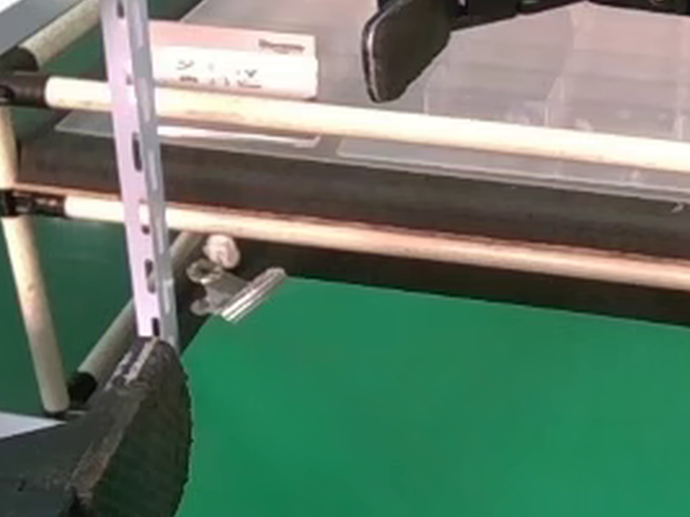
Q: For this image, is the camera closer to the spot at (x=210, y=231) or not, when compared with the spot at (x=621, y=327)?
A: no
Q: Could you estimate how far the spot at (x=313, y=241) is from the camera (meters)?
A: 1.056 m
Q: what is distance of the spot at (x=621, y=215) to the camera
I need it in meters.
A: 0.989 m
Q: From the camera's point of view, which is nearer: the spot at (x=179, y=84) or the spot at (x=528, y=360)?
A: the spot at (x=528, y=360)
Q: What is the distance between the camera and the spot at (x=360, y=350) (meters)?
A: 0.791 m
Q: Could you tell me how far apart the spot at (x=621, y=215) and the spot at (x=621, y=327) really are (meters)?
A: 0.206 m
